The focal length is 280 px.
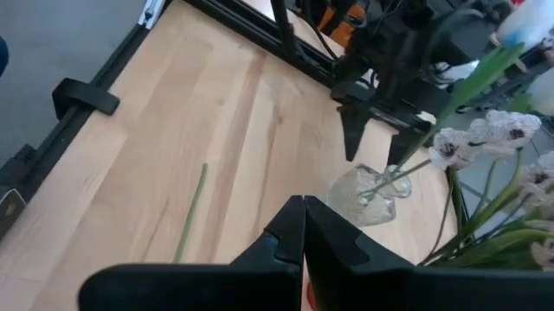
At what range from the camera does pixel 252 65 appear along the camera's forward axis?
0.498m

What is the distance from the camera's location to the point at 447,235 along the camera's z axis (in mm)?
585

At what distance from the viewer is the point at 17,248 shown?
235mm

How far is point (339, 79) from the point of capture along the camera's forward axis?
0.581 meters

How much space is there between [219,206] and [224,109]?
15.2 centimetres

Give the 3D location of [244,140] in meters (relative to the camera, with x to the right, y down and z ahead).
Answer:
(-0.051, -0.024, 0.414)

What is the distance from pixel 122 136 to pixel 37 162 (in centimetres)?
8.1

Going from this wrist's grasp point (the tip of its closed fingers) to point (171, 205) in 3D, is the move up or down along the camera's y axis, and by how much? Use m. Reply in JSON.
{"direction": "down", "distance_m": 0.037}

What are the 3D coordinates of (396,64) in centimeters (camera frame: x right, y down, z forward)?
(16.0, -12.7, 38.1)

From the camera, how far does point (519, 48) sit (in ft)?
0.692

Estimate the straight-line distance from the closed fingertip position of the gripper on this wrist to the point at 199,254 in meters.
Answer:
0.241

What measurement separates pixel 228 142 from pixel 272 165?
0.075 meters

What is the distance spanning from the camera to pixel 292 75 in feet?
1.791

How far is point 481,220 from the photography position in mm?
209

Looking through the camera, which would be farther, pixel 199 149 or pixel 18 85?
pixel 18 85

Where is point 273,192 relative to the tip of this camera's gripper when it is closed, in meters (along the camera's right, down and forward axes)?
(-0.019, 0.032, 0.291)

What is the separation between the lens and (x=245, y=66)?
486 millimetres

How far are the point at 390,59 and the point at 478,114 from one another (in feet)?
13.193

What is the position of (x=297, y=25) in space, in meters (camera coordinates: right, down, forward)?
(0.041, -0.295, 0.626)

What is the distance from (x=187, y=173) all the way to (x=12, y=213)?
6.29 inches

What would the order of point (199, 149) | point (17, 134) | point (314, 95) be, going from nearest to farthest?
point (199, 149)
point (314, 95)
point (17, 134)

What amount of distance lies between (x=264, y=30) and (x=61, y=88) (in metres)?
0.358

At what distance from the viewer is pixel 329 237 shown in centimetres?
7.1

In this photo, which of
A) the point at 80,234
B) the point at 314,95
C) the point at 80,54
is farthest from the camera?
the point at 80,54

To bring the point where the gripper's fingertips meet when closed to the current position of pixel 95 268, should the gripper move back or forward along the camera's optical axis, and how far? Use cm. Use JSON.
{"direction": "forward", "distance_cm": 14.7}

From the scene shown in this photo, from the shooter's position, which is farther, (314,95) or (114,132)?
(314,95)
